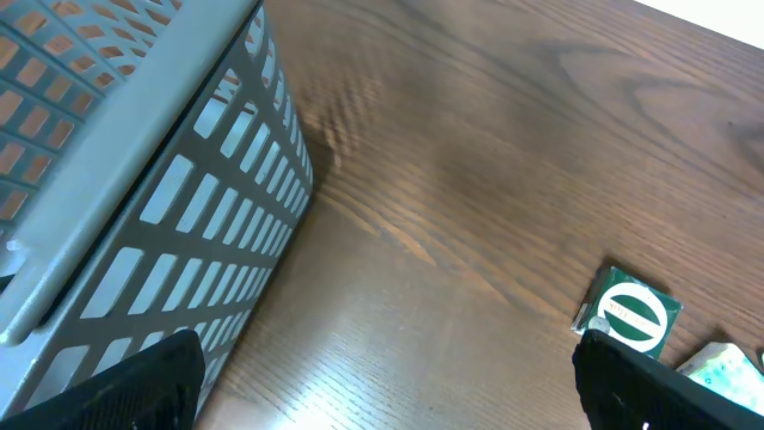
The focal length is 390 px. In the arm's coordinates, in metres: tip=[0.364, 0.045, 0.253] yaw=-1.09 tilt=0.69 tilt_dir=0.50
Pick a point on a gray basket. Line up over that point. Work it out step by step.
Gray basket: at (142, 179)
Where the gripper would land: (388, 321)
Offset right in the image ~ -0.073 m
Offset up in the image ~ 0.047 m
Image right, in the arm's axes = (cos(yaw), sin(yaw)) = (cos(-1.09), sin(-1.09)) = (0.462, -0.887)
Image up, in the arm's axes = (-sin(yaw), cos(yaw)) = (0.887, 0.462)
Move = offset right * image right + offset up * image up = -0.073 * (0.462, -0.887) + 0.047 * (0.887, 0.462) = (0.008, 0.086) m
Target = tip + move = (0.364, 0.045) + (0.008, 0.086) = (0.372, 0.131) m
Length of the move = sqrt(0.008**2 + 0.086**2) = 0.086 m
Already lined up (within 0.02 m)? 0.086 >= 0.02, so no
